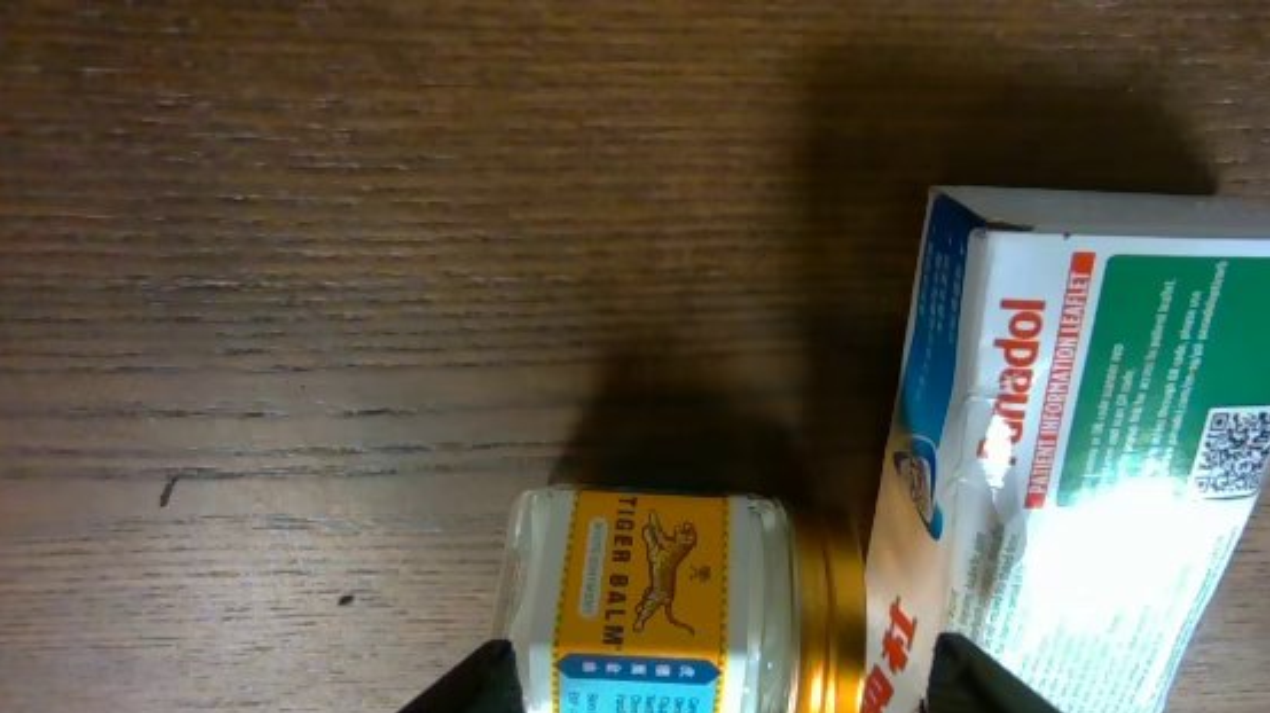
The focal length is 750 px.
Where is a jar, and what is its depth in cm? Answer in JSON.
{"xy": [679, 606], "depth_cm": 10.3}
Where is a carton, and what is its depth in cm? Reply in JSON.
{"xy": [1124, 322], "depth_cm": 9.0}
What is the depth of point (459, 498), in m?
0.130
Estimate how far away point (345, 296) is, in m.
0.112
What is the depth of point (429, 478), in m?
0.127
